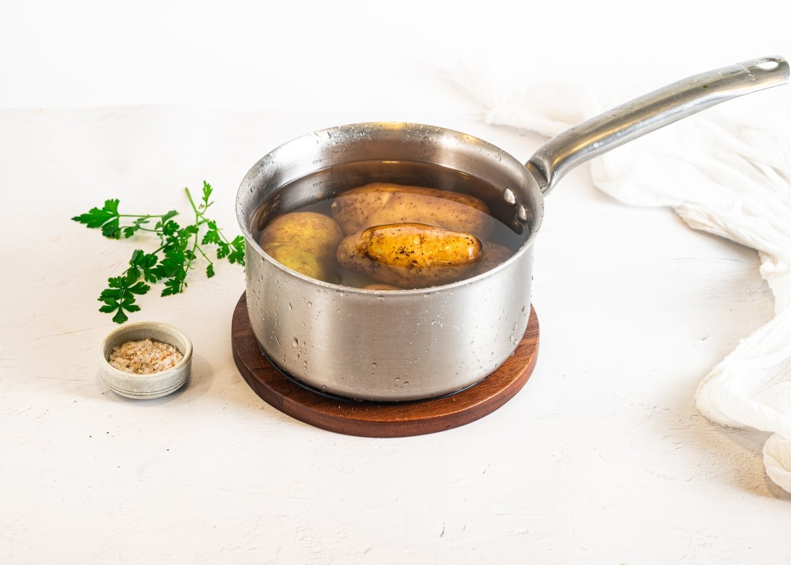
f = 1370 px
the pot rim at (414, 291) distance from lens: 731 millimetres
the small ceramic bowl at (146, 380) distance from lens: 794 millimetres
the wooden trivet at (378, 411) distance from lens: 794 millimetres
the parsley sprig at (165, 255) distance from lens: 928 millimetres
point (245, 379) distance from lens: 829 millimetres
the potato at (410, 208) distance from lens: 849 millimetres
